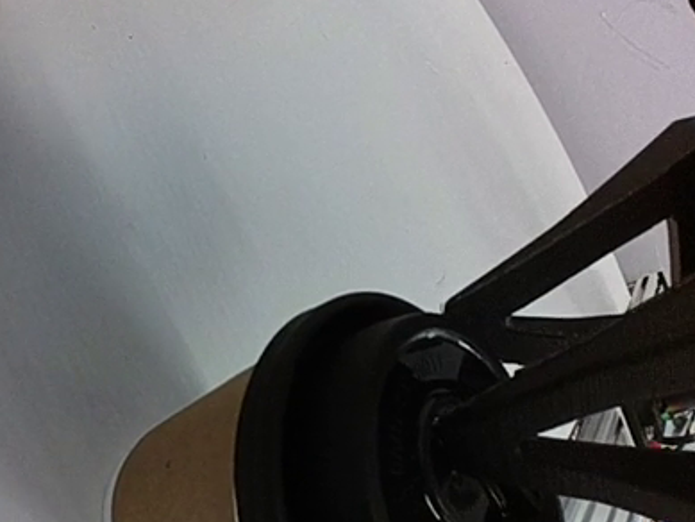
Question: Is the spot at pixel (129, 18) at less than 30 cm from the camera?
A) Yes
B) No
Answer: A

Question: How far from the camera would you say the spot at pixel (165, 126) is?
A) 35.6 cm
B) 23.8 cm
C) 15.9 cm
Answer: B

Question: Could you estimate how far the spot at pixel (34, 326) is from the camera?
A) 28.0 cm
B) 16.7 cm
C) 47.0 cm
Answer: B

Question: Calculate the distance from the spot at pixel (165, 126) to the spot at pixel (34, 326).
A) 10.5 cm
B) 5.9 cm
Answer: A

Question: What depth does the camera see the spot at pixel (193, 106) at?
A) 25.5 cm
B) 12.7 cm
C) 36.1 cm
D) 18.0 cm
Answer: A

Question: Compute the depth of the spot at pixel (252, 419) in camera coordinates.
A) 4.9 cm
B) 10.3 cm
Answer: B

